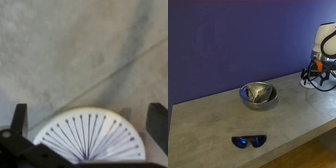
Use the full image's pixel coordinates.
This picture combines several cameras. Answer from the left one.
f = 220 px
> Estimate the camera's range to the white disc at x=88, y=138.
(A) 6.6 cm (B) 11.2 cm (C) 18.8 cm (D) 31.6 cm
C
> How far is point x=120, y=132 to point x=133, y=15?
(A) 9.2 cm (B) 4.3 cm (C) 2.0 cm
A
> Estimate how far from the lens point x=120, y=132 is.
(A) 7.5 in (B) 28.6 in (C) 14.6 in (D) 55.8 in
A
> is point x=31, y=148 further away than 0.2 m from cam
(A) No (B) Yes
A
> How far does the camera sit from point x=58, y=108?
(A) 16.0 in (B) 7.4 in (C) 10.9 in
B
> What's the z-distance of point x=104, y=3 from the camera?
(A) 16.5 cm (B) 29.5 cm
A
